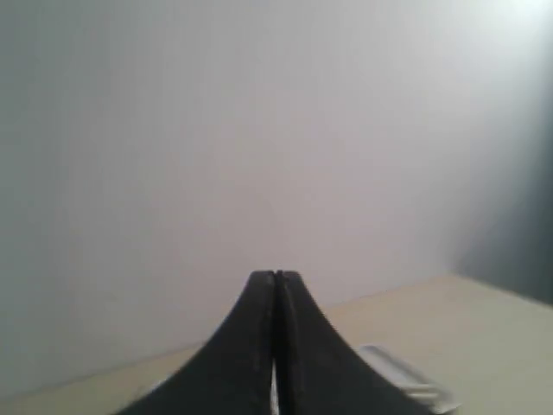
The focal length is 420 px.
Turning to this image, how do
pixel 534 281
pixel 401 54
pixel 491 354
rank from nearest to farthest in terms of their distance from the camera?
pixel 491 354 < pixel 401 54 < pixel 534 281

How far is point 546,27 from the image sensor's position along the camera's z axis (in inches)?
44.29

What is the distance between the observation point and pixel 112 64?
24.62 inches

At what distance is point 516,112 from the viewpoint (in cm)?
113.2

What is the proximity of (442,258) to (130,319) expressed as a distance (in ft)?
2.569

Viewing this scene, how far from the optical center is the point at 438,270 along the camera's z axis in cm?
111.0

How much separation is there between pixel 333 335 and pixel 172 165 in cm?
64.9

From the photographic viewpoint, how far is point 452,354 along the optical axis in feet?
2.470

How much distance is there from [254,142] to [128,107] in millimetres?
222

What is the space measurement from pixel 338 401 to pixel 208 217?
70.3 cm

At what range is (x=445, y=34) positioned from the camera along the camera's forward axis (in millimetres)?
940

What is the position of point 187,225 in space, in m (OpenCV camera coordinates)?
(-0.153, 0.064, 0.736)

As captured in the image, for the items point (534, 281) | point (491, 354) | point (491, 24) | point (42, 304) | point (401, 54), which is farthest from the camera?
point (534, 281)

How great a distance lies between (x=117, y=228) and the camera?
26.79 inches

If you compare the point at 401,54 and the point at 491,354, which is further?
the point at 401,54

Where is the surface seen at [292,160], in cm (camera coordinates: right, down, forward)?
(3.3, -5.3, 81.3)

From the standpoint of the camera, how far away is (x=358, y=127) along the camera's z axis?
2.870 ft

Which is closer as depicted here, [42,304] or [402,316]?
[42,304]

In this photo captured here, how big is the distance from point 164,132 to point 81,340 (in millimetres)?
359

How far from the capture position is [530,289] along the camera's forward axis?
1.399 metres

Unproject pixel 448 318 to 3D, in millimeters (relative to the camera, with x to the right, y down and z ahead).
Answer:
(357, 270, 887)

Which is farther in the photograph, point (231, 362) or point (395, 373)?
point (395, 373)

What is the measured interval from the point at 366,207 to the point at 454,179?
0.285 m
